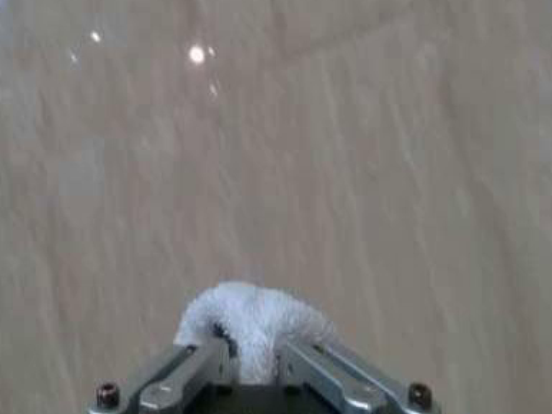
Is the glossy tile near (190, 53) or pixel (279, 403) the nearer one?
pixel (279, 403)

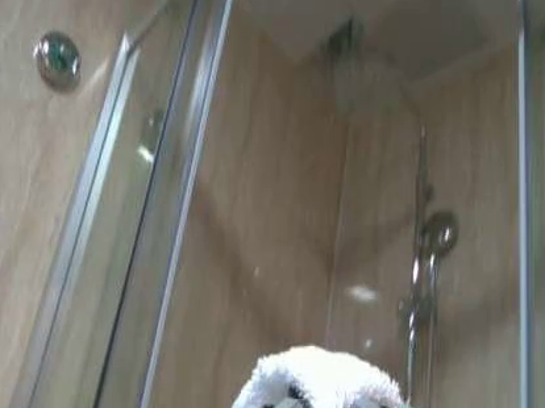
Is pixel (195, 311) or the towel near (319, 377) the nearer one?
the towel near (319, 377)

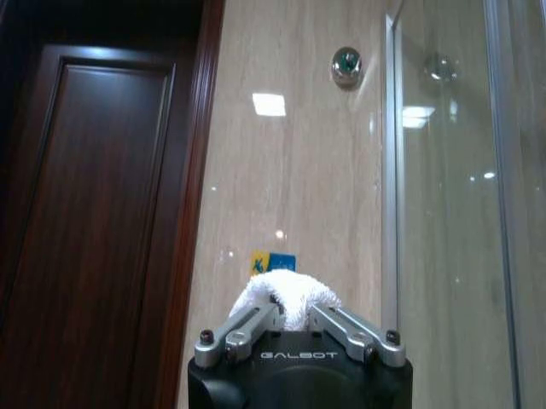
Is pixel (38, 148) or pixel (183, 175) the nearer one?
pixel (183, 175)

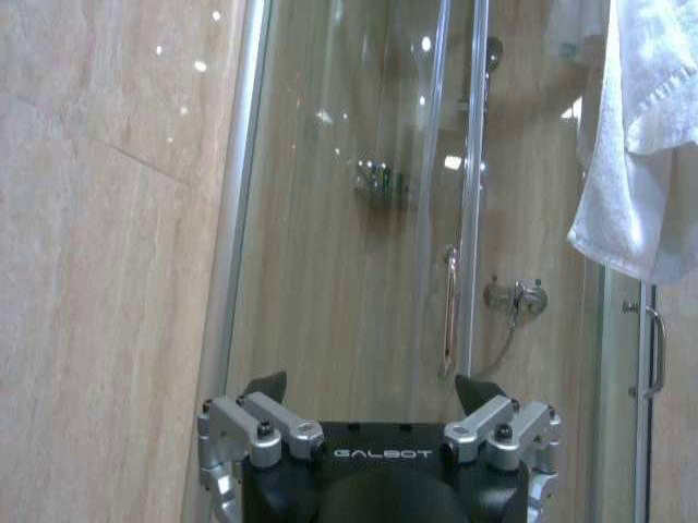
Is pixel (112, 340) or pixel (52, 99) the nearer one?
pixel (52, 99)

